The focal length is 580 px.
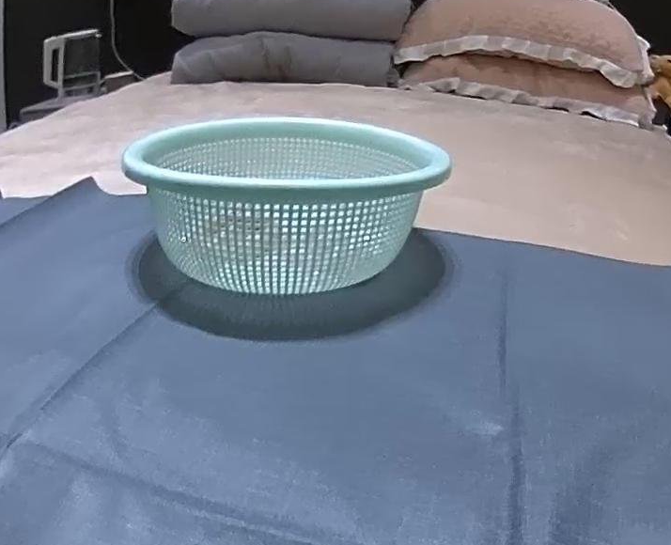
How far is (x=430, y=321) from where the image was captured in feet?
1.044

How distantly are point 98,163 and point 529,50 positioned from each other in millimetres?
1123

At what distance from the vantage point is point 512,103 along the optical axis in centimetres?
137.9

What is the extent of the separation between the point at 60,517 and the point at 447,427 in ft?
0.529

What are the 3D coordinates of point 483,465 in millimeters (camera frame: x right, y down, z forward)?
(57, 75, 211)

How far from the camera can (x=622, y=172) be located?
0.742 metres

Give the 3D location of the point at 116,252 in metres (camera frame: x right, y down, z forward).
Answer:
(-0.155, -0.020, 0.392)

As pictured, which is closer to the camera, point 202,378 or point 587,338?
point 202,378

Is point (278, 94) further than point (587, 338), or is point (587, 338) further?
point (278, 94)

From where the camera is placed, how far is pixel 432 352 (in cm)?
28.8

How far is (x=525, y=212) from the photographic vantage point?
50.4cm

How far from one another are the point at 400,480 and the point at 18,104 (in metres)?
2.490

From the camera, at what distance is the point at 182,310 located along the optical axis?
32.2 cm

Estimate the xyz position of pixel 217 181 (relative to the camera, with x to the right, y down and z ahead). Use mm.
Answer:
(-58, -46, 280)

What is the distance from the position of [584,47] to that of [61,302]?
1.397 metres

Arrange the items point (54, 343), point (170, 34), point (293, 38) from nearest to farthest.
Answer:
point (54, 343), point (293, 38), point (170, 34)

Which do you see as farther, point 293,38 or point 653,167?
point 293,38

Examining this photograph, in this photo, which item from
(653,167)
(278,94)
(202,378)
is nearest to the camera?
(202,378)

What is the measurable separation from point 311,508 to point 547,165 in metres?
0.628

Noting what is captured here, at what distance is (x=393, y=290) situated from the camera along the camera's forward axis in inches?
13.81

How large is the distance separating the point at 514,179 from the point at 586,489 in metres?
0.475

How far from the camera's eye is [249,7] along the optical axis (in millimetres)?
1420

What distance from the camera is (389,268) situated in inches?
14.84
